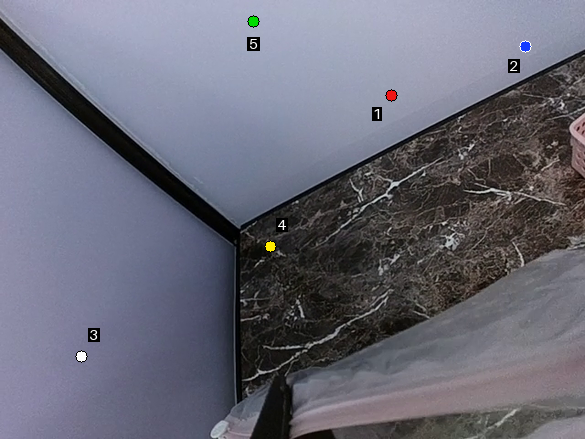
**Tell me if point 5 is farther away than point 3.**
Yes.

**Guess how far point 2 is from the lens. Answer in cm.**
43.6

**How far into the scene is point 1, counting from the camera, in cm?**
53.7

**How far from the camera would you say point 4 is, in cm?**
64.1

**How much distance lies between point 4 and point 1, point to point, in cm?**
38.4

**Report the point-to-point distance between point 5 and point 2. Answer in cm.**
54.0

